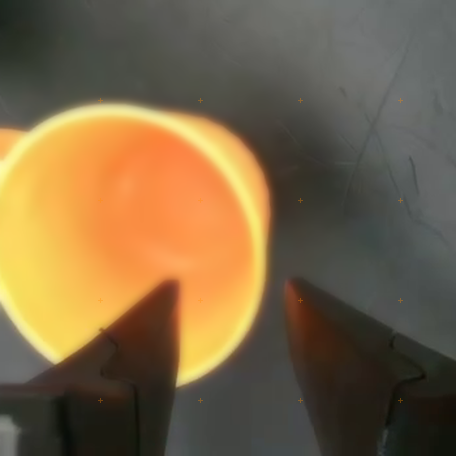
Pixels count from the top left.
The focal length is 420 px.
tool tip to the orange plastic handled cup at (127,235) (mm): 86
